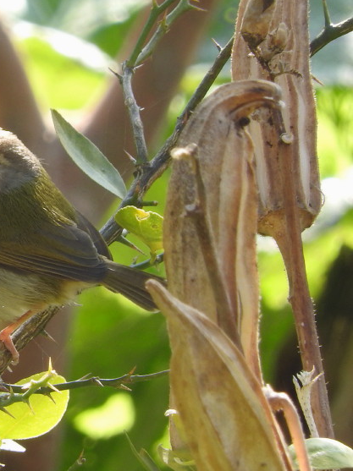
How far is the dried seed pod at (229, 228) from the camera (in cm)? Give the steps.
Opposite edges: (274, 83), (253, 370)
Physical size: about 4.4 cm
Apparent size = sqrt((274 - 253)^2 + (370 - 83)^2) = 288 px
Focal length: about 12570 px
Distance from the camera = focal length * physical size / apparent size = 12570 * 4.4 / 288 = 192.0 cm
